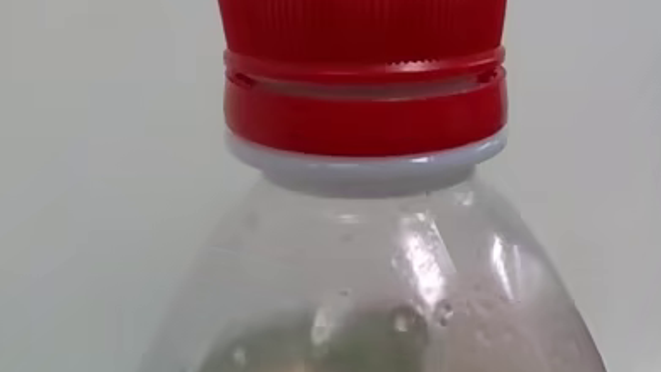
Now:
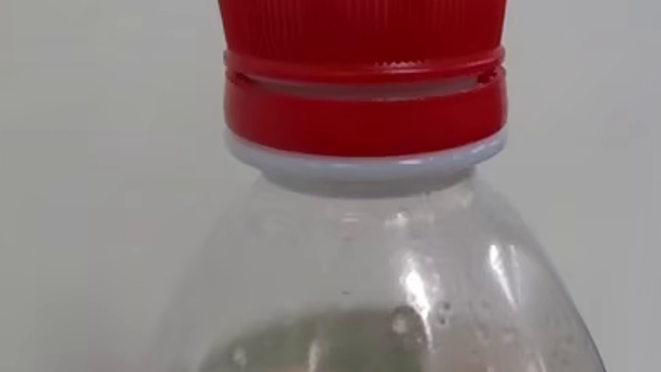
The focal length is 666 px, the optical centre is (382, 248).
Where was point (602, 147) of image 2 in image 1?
[590, 79]
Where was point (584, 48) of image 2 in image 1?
[575, 15]
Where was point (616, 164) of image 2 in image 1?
[600, 92]
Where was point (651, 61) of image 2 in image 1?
[618, 29]
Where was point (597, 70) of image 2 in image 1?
[584, 29]
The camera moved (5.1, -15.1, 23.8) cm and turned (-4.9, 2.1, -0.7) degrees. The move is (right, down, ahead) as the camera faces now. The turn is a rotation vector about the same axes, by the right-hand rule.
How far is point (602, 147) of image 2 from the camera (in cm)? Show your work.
Match in image 1: (590, 79)
Lens distortion: small
Corrected for the turn = (590, 79) rotated by (4.9, -2.1, 0.7) degrees = (571, 22)
Shift in y = 22 − 147 = -125 px
Pixels from centre = 22 − 248 = -226 px
Depth = (focal length × move down − pixels from centre × move ahead) ÷ shift = (666 × (-15.1) − (-226) × 23.8) ÷ (-125) = (-10056.6 − (-5378.8)) ÷ (-125) = -4677.8 ÷ (-125) = 37.4 cm
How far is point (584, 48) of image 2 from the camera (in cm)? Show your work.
Match in image 1: (575, 15)
Lens distortion: small
Corrected for the turn = (575, 15) rotated by (4.9, -2.1, 0.7) degrees = (558, -46)
Shift in y = -46 − 48 = -94 px
Pixels from centre = -46 − 248 = -294 px
Depth = (focal length × move down − pixels from centre × move ahead) ÷ shift = (666 × (-15.1) − (-294) × 23.8) ÷ (-94) = (-10056.6 − (-6997.2)) ÷ (-94) = -3059.4 ÷ (-94) = 32.5 cm
